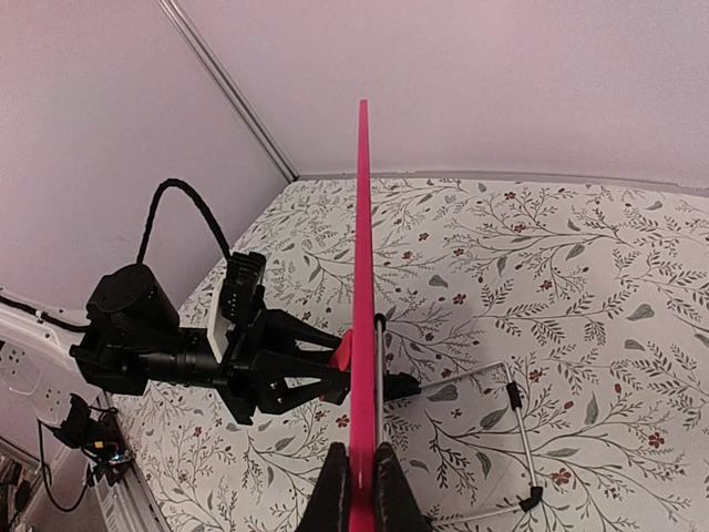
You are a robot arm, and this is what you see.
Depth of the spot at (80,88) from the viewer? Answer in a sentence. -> It's 60.1 centimetres away.
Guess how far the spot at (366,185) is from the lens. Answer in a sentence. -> The depth is 18.4 centimetres.
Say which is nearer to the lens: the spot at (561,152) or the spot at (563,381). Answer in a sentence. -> That's the spot at (563,381).
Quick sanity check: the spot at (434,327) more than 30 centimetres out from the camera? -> Yes.
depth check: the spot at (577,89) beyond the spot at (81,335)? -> Yes.
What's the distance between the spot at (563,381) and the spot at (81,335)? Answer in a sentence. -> They're about 46.8 centimetres apart.
